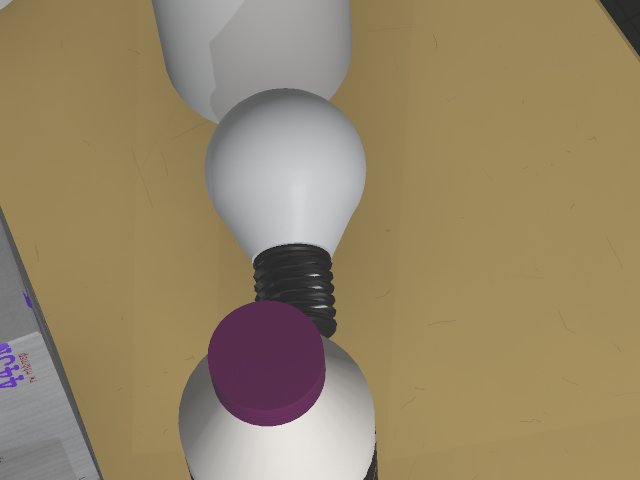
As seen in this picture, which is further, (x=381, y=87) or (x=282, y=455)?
(x=381, y=87)

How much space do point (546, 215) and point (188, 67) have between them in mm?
129

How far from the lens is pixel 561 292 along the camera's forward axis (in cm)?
79.3

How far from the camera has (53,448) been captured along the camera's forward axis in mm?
656

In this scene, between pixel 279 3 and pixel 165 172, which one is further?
pixel 165 172

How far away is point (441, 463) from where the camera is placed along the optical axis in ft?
2.532

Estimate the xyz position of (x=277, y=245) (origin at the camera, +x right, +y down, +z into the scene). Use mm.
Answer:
(-14, 2, 763)

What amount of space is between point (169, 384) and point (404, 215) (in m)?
0.098

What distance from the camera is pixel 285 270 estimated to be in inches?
29.91

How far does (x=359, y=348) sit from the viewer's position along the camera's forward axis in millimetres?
788

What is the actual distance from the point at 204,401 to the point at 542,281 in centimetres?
18.7

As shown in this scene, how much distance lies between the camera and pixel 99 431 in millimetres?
780

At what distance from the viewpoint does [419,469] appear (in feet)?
2.530

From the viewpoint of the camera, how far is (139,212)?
81.0 centimetres

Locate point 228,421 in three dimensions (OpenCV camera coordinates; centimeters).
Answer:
(-2.4, 4.8, 63.3)

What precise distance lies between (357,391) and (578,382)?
5.78 inches

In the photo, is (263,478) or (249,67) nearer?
(263,478)

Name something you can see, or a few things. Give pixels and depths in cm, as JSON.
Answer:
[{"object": "bottle", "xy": [276, 403], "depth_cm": 61.1}]
